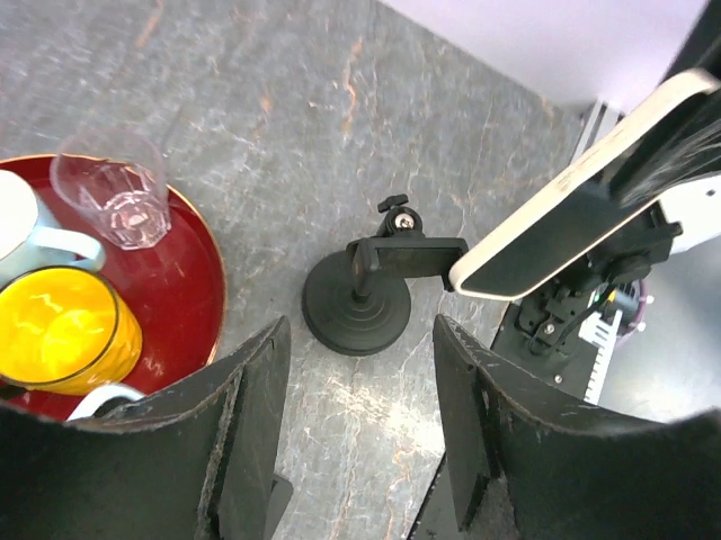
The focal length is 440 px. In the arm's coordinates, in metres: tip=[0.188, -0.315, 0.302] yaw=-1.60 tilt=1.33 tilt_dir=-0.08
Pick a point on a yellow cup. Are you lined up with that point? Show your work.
Yellow cup: pixel (71, 338)
Spot straight below the gripper: (303, 424)
Error right in the picture ≈ -0.206 m
Error up in the picture ≈ 0.063 m
Picture right, in the arm's axes = (cos(yaw), sin(yaw)) = (cos(-1.60), sin(-1.60)) = (-0.029, -1.000)
Picture up, in the arm's axes = (-sin(yaw), cos(yaw)) = (1.000, -0.029)
Move = error right × picture right + error up × picture up = -0.206 × (-0.029, -1.000) + 0.063 × (1.000, -0.029) = (0.069, 0.204) m
New position = tip + move = (0.188, -0.315) + (0.069, 0.204) = (0.257, -0.111) m
Distance to move = √(0.069² + 0.204²) = 0.215 m
Lined up (within 0.02 m)? 0.215 ≥ 0.02, so no
